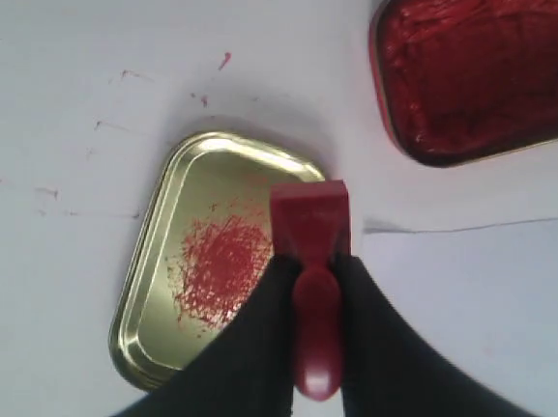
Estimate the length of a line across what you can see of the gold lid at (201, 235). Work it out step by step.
True span ~ 13.5 cm
Endpoints: (116, 369), (263, 141)
Span in the image = sqrt((263 - 116)**2 + (369 - 141)**2) = 271 px
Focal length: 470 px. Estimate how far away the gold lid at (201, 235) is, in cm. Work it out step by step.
Depth = focal length * true span / span in the image = 470 * 13.5 / 271 = 23.4 cm
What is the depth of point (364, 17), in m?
0.221
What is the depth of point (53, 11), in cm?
21.9
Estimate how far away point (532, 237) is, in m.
0.242
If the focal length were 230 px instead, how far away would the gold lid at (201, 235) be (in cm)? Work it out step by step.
Depth = focal length * true span / span in the image = 230 * 13.5 / 271 = 11.5 cm
